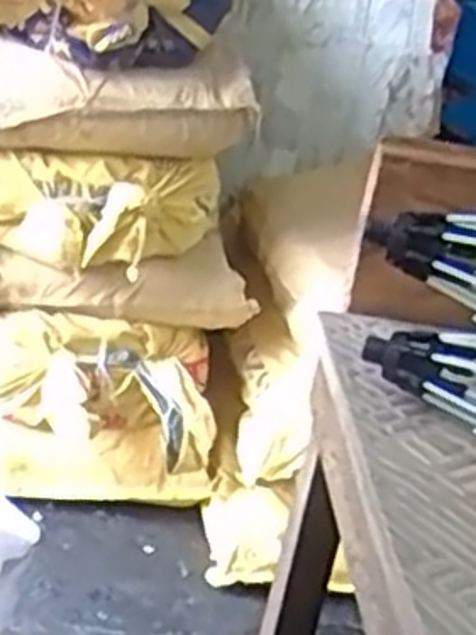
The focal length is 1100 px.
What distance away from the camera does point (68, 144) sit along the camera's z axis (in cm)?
167.7

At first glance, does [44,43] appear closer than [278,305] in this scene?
Yes

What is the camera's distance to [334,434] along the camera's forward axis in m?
0.57

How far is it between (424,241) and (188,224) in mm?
1313

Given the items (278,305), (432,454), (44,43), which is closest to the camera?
(432,454)

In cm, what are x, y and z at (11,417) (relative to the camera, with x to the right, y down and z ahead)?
(-37.4, 16.5, 179.0)

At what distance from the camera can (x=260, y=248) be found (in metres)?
2.07

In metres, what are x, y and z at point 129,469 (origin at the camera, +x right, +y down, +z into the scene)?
(-0.186, 0.262, 1.878)

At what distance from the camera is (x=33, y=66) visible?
5.336ft

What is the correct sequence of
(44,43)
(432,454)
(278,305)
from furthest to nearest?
(278,305)
(44,43)
(432,454)

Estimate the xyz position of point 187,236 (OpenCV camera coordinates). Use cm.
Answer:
(-8.3, -13.2, 179.3)

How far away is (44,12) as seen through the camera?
1599 mm

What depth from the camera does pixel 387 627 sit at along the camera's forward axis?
0.44 meters

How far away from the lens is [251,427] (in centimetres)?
182.7

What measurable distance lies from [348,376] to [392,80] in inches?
74.01

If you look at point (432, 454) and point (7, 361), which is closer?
point (432, 454)

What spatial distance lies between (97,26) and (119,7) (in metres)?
0.07

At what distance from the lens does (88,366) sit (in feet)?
5.84

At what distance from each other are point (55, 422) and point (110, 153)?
0.43m

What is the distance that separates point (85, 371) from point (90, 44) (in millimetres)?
516

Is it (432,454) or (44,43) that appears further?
(44,43)

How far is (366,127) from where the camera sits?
234.8 centimetres

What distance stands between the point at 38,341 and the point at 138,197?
0.929 feet
